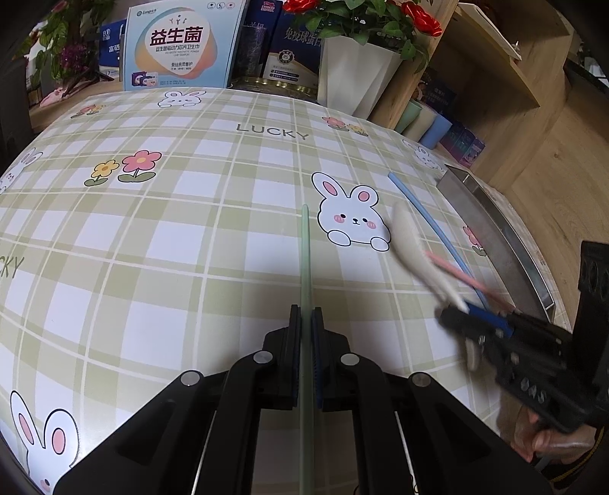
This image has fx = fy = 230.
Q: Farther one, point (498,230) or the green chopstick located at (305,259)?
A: point (498,230)
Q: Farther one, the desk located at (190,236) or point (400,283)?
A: point (400,283)
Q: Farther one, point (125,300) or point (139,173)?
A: point (139,173)
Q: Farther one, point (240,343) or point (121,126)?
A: point (121,126)
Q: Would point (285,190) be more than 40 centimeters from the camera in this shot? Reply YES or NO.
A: NO
